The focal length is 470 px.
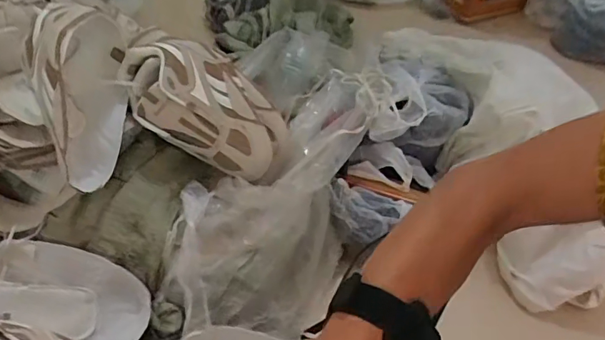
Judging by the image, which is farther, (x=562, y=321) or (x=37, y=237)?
(x=562, y=321)

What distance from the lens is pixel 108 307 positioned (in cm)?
70.1

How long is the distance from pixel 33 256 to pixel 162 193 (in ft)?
0.673

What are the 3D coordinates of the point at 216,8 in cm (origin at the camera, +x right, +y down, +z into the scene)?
(-23.5, -44.2, 128.5)

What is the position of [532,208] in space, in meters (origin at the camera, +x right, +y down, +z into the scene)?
(0.143, 0.024, 0.289)

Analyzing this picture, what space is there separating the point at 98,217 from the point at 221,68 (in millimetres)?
295

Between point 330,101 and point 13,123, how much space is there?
52.0cm

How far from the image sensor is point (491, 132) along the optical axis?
85.1cm

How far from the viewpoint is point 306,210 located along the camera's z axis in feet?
2.420

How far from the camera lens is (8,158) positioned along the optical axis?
26.37 inches

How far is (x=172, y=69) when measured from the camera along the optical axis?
68.9cm

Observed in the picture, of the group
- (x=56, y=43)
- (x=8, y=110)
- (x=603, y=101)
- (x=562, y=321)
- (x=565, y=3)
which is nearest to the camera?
(x=56, y=43)

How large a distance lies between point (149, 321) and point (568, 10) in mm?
1555

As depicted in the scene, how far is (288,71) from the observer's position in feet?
3.214

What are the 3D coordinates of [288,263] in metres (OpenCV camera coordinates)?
(-0.023, 0.151, 0.753)

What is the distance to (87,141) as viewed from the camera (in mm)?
694

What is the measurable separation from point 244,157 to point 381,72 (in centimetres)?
34.0

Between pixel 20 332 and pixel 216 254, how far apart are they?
0.269 m

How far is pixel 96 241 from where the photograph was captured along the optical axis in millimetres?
708

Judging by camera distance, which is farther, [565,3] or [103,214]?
[565,3]

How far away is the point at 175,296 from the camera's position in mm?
715

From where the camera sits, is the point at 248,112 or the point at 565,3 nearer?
the point at 248,112

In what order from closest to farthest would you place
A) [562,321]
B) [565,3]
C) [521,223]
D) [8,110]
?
1. [521,223]
2. [8,110]
3. [562,321]
4. [565,3]
